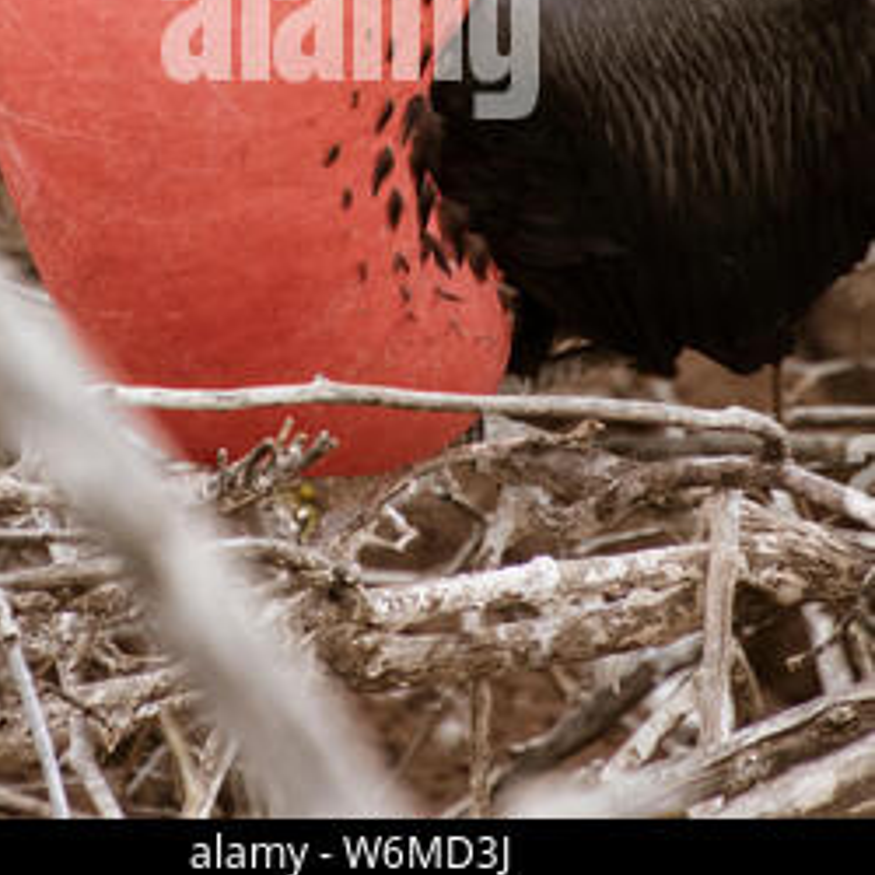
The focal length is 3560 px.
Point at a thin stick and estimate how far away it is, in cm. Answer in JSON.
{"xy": [719, 621], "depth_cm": 112.9}
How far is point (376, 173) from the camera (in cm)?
113.3
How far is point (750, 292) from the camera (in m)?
1.28
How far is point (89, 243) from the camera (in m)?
1.12
